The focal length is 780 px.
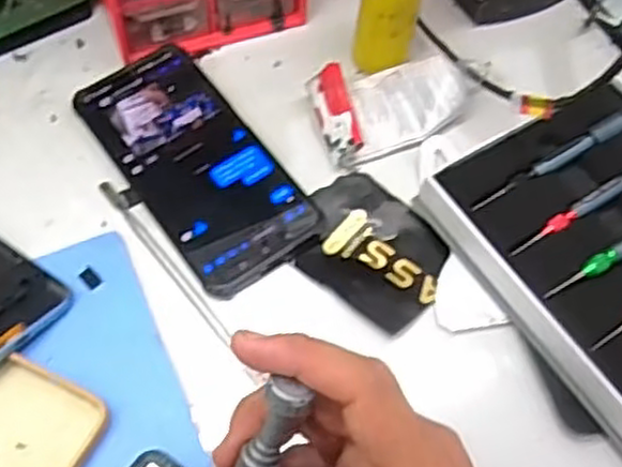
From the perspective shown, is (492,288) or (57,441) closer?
(57,441)

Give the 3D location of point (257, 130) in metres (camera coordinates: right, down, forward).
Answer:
(-0.032, -0.062, 0.475)

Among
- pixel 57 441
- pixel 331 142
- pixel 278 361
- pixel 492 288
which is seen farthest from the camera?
pixel 331 142

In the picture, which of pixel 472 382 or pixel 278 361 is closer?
pixel 278 361

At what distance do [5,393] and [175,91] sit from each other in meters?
0.205

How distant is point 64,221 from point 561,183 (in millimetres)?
284

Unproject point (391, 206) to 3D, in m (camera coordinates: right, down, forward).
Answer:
(0.047, -0.016, 0.456)

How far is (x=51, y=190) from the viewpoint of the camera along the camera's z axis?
0.457 metres

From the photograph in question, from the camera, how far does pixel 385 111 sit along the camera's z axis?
0.488 metres

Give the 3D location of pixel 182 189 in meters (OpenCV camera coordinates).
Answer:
(-0.073, -0.025, 0.449)

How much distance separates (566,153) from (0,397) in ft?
1.089

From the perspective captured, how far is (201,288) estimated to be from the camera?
1.377ft

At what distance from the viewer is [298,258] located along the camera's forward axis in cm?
43.4

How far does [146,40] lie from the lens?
50.5 cm

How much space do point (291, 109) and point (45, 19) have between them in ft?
0.549

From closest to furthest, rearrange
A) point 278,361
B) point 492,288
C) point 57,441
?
1. point 278,361
2. point 57,441
3. point 492,288

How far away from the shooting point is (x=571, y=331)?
38.5 centimetres

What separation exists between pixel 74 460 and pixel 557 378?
24.3 cm

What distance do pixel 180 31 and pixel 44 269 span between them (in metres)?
0.184

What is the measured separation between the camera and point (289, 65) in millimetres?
508

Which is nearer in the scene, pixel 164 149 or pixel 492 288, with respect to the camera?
pixel 492 288

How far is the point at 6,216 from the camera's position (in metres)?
0.446

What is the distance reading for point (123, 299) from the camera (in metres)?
0.415
